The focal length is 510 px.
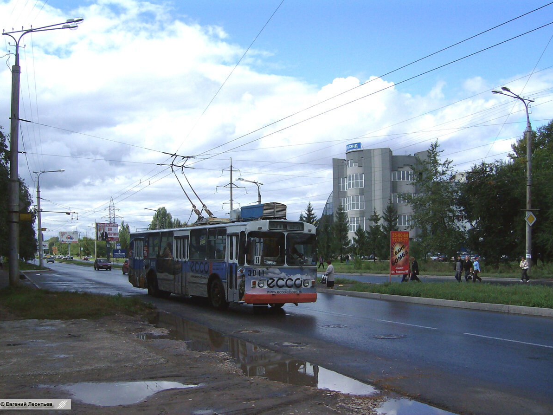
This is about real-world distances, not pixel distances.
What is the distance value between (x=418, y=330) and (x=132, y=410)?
26.3ft

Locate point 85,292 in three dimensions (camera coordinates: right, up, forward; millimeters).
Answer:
(-7353, -3281, 19584)

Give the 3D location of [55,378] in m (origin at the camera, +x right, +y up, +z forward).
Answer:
(-3.10, -2.39, 7.13)

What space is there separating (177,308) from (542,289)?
12906 millimetres

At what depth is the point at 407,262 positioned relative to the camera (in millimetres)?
24557

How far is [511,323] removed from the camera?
13.3 metres

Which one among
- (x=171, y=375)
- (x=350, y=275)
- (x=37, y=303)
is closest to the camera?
(x=171, y=375)

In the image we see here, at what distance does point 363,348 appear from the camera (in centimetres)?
985

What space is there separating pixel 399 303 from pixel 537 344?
8.91 meters

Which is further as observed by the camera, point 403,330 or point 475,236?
point 475,236

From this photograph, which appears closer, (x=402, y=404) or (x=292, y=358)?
(x=402, y=404)

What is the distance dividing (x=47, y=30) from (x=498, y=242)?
40.1 m

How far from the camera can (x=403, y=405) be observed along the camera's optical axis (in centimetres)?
619

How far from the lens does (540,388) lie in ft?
22.4

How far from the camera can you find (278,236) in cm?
1546

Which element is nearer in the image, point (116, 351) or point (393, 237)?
point (116, 351)

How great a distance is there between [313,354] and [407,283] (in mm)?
14083

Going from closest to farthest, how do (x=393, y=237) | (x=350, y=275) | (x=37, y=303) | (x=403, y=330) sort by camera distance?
(x=403, y=330) → (x=37, y=303) → (x=393, y=237) → (x=350, y=275)

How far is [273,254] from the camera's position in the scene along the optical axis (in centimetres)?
1533

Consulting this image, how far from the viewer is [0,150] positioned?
21.4m

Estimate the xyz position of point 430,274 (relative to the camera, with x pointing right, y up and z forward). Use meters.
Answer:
(12.56, -5.48, 41.52)

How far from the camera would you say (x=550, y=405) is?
6075mm

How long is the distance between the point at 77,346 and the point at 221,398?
4469 mm
